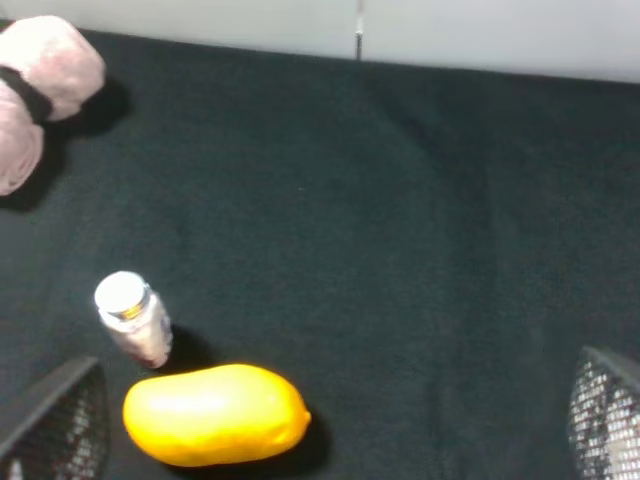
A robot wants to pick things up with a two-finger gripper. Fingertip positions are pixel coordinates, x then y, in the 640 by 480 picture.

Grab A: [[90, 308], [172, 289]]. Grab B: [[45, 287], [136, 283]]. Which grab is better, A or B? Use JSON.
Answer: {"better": "A", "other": "finger_hits_object"}

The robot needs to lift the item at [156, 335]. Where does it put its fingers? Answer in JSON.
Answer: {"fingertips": [[91, 335], [175, 296]]}

